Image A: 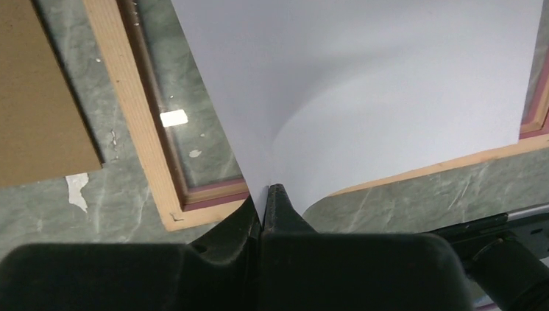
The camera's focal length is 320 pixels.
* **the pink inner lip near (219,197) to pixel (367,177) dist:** 12 centimetres
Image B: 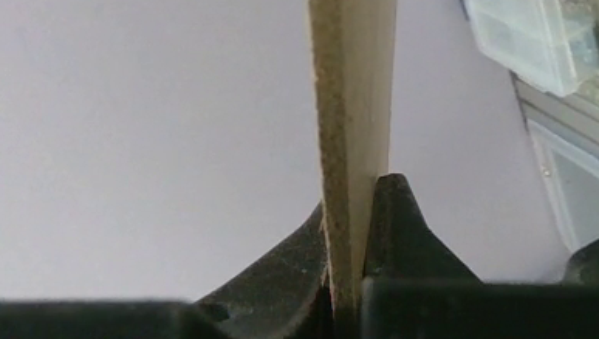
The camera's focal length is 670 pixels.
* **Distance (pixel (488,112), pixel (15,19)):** 44 centimetres
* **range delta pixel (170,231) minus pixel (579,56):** 15 centimetres
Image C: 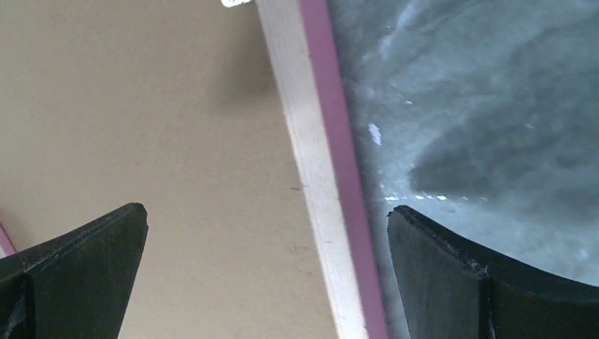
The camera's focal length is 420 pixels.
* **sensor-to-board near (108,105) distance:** 22 centimetres
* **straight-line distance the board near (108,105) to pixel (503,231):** 20 centimetres
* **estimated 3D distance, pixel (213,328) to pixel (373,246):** 14 centimetres
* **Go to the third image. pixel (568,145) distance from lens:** 13 centimetres
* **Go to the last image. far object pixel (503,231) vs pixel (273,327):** pixel (273,327)
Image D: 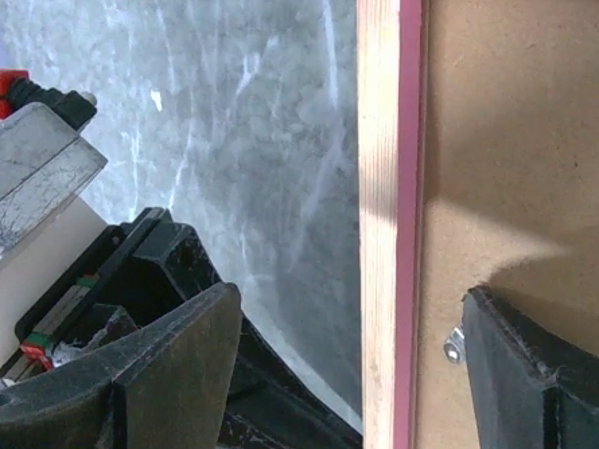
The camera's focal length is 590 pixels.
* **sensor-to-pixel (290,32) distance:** 20 centimetres
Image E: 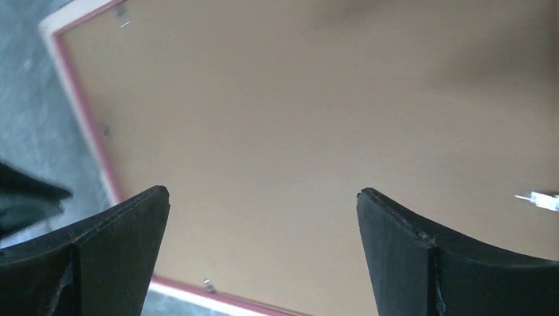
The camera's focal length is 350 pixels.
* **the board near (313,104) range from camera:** 24 centimetres
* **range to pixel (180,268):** 42 centimetres
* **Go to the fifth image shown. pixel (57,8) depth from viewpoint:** 36 centimetres
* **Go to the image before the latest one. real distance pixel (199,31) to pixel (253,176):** 6 centimetres
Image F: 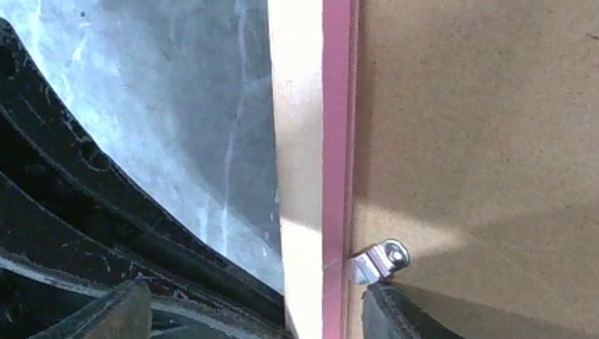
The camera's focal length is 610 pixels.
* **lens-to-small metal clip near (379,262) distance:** 14 centimetres
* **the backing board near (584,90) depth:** 9 centimetres
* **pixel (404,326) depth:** 10 centimetres
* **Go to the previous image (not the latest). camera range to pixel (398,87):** 21 centimetres
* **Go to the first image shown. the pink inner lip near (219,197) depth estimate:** 23 centimetres
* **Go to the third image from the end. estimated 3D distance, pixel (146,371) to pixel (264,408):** 13 centimetres
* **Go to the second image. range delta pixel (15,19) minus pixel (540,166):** -19 centimetres
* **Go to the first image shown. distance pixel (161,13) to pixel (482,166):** 30 centimetres
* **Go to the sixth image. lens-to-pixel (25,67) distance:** 15 centimetres
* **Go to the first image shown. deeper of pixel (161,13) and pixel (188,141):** pixel (188,141)
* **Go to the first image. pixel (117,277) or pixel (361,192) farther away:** pixel (361,192)
